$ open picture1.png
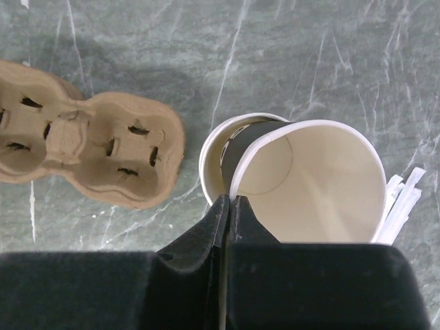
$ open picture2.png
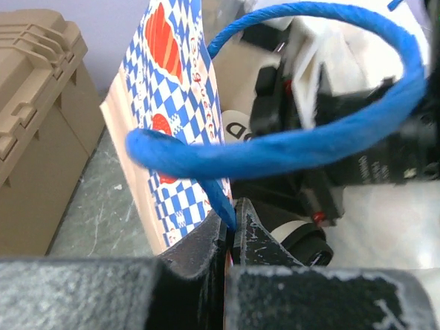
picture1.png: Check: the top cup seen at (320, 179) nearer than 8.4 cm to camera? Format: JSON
{"result": false}
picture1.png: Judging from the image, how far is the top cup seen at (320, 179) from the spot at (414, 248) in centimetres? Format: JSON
{"result_cm": 32.2}
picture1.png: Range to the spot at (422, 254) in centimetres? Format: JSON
{"result_cm": 41.4}
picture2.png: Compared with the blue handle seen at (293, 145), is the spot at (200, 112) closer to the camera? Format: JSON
{"result": false}
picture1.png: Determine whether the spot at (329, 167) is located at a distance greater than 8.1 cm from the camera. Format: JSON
{"result": true}
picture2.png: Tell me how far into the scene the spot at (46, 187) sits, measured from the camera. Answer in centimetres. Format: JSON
{"result_cm": 46.4}
